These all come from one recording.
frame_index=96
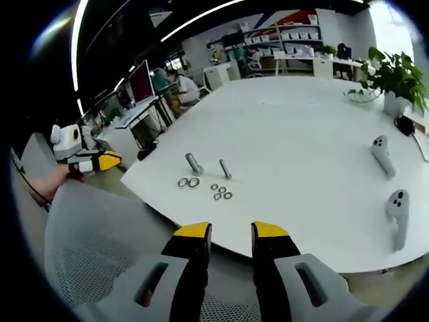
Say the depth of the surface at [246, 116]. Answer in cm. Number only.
55.6
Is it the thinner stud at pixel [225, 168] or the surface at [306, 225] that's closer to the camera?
surface at [306, 225]
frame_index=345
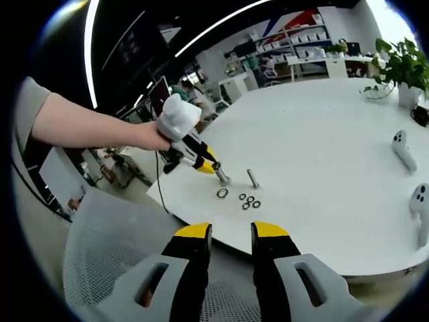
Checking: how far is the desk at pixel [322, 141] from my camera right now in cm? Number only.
35.1
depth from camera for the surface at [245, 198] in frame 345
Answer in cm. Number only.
33.6
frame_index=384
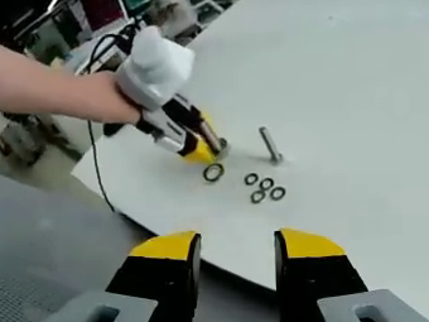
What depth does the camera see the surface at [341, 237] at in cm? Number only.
24.4
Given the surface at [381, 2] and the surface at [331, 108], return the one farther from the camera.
surface at [381, 2]
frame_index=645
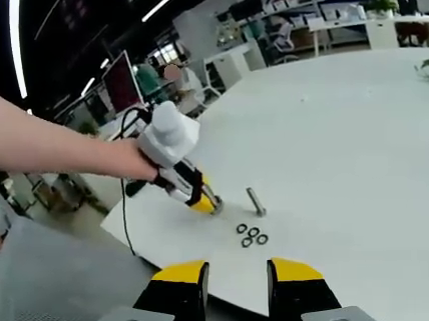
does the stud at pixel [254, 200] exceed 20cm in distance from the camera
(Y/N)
Y
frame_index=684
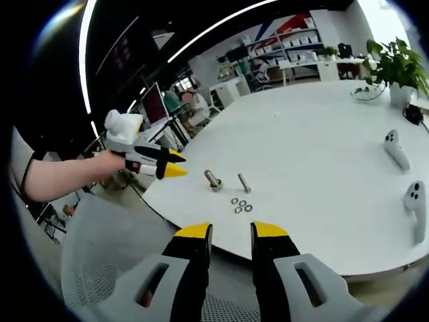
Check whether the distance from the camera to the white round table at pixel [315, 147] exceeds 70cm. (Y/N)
N
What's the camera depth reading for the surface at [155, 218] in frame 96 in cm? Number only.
32.5
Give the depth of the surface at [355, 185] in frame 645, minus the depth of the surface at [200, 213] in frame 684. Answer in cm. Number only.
-7.4
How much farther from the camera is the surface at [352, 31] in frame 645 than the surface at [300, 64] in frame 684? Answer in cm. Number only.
135.0
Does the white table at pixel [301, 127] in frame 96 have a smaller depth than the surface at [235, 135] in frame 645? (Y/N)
Y
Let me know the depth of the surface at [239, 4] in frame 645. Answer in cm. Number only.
341.5
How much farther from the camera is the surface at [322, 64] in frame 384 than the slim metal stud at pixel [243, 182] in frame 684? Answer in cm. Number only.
10.4
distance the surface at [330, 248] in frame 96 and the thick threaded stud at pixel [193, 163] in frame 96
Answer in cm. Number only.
36.9
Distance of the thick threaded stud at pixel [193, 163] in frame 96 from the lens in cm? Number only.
36.9
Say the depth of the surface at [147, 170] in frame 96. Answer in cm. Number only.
50.0
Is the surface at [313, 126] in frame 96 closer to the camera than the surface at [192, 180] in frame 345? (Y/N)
Y
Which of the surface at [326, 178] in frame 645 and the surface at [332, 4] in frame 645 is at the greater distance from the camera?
surface at [332, 4] in frame 645
